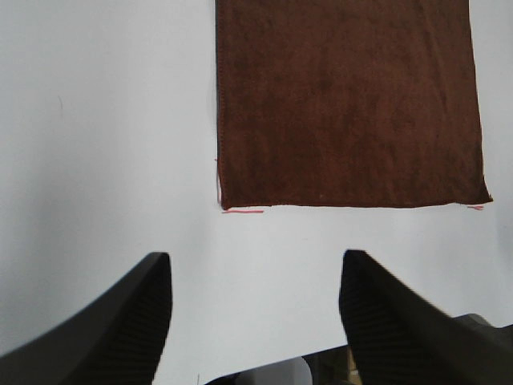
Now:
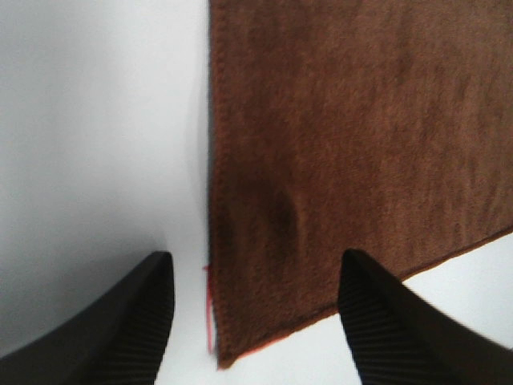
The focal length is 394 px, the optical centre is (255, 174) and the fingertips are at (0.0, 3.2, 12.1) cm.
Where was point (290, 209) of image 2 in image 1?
[259, 142]
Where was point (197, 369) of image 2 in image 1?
[211, 208]
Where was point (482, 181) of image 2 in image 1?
[404, 162]
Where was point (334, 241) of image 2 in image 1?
[287, 167]
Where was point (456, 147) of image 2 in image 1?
[374, 135]
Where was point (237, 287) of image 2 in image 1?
[231, 172]
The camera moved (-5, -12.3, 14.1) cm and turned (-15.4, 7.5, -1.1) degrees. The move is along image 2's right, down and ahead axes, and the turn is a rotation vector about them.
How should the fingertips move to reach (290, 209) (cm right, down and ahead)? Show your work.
In image 1: (259, 142)
Lens distortion: small
Without the rotation = (259, 142) rotated by (15.4, -7.5, 1.1) degrees = (207, 29)
Shift in y = 29 − 209 = -180 px
Pixels from centre = 29 − 174 = -145 px
Depth = (focal length × move down − pixels from centre × move ahead) / shift = (394 × (-12.3) − (-145) × 14.1) / (-180) = (-4846.2 − (-2044.5)) / (-180) = -2801.7 / (-180) = 15.6 cm
Right of the camera = (x − centre x) × depth / focal length = (290 − 255) × 15.6 / 394 = 1.4 cm
Down from the camera = (y − centre y) × depth / focal length = (209 − 174) × 15.6 / 394 = 1.4 cm
From the fingertips = (right, down, depth) − fingertips = (1.4, 1.4, 15.6) − (0.0, 3.2, 12.1) = (1.4, -1.8, 3.5) cm
Would closing now pinch that exact spot? no
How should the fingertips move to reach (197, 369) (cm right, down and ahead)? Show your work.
In image 1: (211, 208)
Lens distortion: small
Without the rotation = (211, 208) rotated by (15.4, -7.5, 1.1) degrees = (157, 99)
Shift in y = 99 − 369 = -270 px
Pixels from centre = 99 − 174 = -75 px
Depth = (focal length × move down − pixels from centre × move ahead) / shift = (394 × (-12.3) − (-75) × 14.1) / (-270) = (-4846.2 − (-1057.5)) / (-270) = -3788.7 / (-270) = 14.0 cm
Right of the camera = (x − centre x) × depth / focal length = (197 − 255) × 14.0 / 394 = -2.1 cm
Down from the camera = (y − centre y) × depth / focal length = (369 − 174) × 14.0 / 394 = 6.9 cm
From the fingertips = (right, down, depth) − fingertips = (-2.1, 6.9, 14.0) − (0.0, 3.2, 12.1) = (-2.1, 3.7, 1.9) cm
Would closing now pinch that exact spot? no
